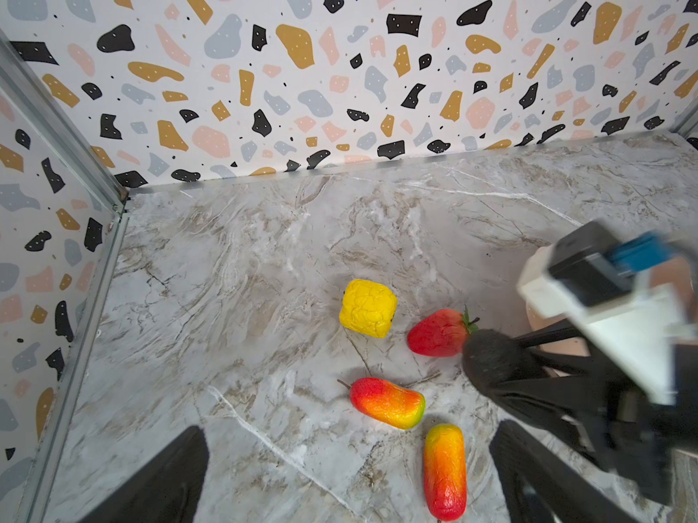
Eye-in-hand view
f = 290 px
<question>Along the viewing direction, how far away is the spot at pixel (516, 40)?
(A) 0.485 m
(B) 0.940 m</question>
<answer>A</answer>
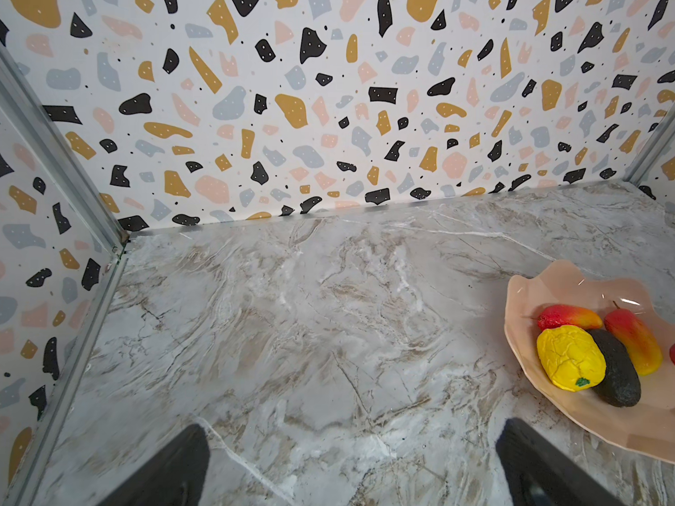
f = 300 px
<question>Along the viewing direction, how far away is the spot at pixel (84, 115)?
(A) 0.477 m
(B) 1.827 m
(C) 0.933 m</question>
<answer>A</answer>
